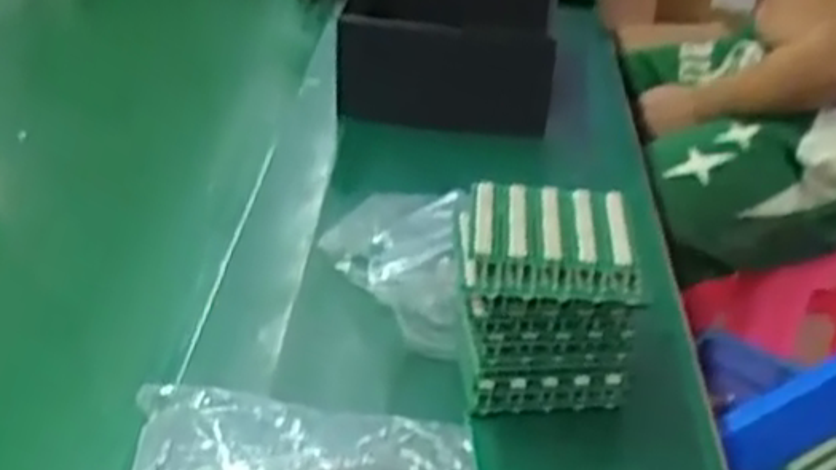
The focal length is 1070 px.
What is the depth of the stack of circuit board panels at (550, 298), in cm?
59.0
